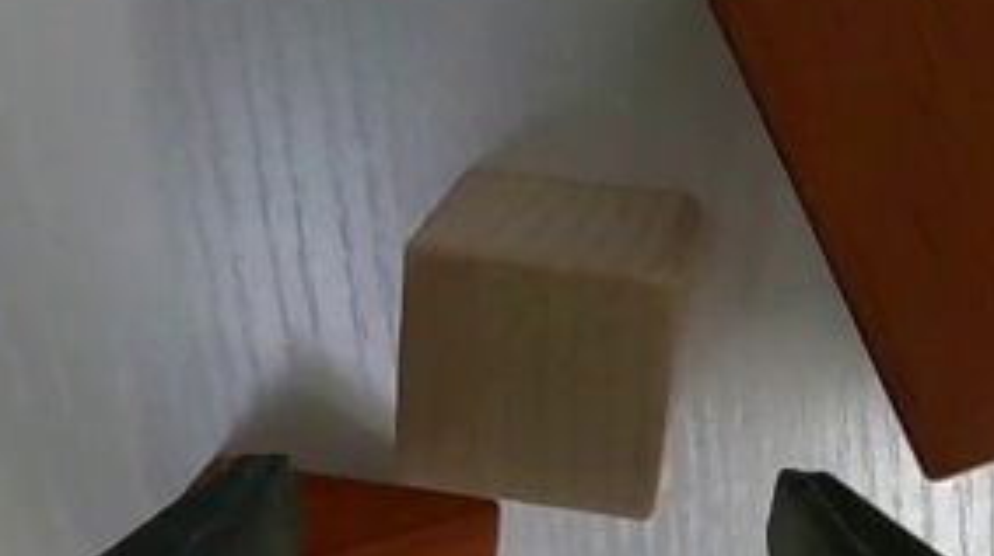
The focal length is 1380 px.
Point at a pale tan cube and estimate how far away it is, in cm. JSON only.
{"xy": [547, 284], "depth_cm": 14.4}
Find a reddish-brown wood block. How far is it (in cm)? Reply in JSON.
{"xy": [897, 36], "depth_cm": 13.0}
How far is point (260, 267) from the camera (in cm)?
18.1
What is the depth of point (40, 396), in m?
0.194
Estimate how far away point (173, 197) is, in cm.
17.9
